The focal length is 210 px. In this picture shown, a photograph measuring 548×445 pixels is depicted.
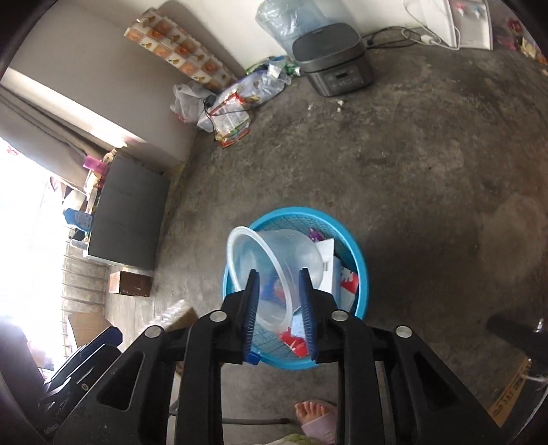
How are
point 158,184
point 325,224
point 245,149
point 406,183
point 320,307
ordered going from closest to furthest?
point 320,307 → point 325,224 → point 406,183 → point 245,149 → point 158,184

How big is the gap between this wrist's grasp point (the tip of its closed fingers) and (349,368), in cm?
7.9

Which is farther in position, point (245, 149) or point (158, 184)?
point (158, 184)

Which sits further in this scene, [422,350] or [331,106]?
[331,106]

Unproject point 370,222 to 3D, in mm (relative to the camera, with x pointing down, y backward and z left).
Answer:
(-6, -469, -212)

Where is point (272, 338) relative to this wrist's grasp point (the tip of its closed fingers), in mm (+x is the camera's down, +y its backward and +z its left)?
(157, -189, 17)

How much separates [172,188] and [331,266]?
112.5cm

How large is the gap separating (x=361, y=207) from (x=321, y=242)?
0.218 m

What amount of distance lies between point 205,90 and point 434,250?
1.341 meters

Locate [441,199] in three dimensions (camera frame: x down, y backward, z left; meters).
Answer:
(-0.060, -0.384, -0.376)

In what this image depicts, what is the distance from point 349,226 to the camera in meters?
0.495

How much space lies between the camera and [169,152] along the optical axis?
1.039 meters

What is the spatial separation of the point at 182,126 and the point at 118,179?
500mm

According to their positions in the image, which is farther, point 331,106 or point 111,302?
point 111,302

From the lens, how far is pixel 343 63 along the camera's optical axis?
1.571ft

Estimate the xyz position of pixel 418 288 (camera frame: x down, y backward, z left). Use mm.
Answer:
(135, -364, -293)

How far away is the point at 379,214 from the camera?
0.462 metres

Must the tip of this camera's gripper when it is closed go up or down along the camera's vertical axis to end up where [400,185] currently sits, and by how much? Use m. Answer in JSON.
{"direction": "up", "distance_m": 0.134}

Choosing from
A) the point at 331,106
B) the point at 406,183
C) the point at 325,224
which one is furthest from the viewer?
the point at 331,106

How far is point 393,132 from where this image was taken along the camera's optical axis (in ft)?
1.627

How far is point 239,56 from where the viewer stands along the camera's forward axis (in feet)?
3.163

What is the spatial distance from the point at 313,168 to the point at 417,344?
58.9 centimetres

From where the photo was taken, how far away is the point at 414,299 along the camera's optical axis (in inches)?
14.17

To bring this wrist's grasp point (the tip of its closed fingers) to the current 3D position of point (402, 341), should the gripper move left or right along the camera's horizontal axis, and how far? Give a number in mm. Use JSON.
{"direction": "right", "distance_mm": 46}

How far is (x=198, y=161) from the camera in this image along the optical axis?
3.359ft

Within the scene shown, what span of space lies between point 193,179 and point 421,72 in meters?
1.140

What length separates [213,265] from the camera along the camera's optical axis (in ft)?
2.341
